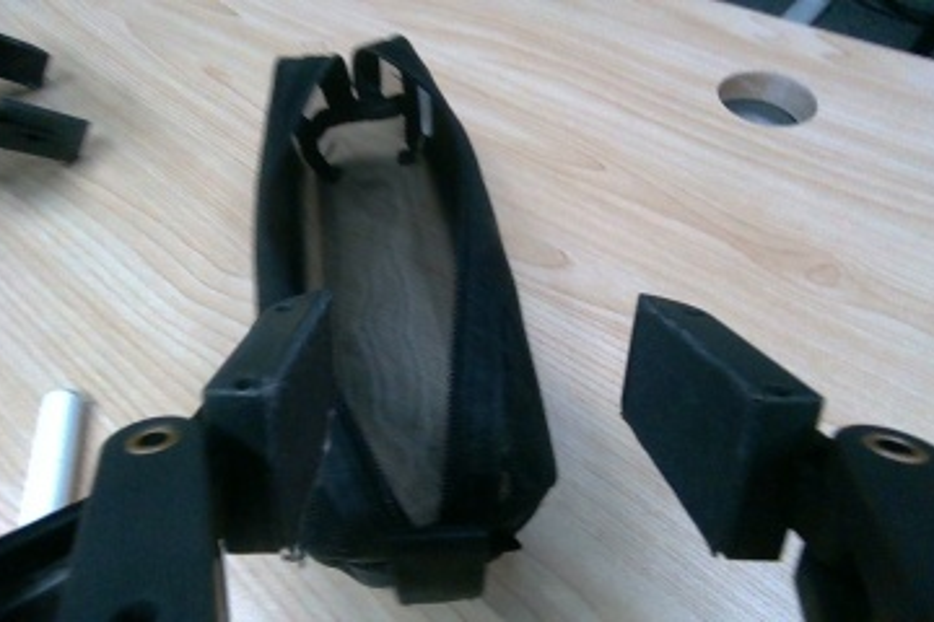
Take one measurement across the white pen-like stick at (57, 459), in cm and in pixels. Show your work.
True span ≈ 1.6 cm
Edge pixels: (33, 454), (76, 463)
Apparent span = sqrt((76 - 33)^2 + (463 - 454)^2) = 44 px
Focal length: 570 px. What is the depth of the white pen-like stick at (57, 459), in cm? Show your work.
Depth = focal length * true span / apparent span = 570 * 1.6 / 44 = 20.7 cm
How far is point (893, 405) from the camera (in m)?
0.201
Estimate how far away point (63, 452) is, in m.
0.199
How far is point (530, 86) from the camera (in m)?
0.322
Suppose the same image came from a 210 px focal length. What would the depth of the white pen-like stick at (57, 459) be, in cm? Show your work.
Depth = focal length * true span / apparent span = 210 * 1.6 / 44 = 7.6 cm
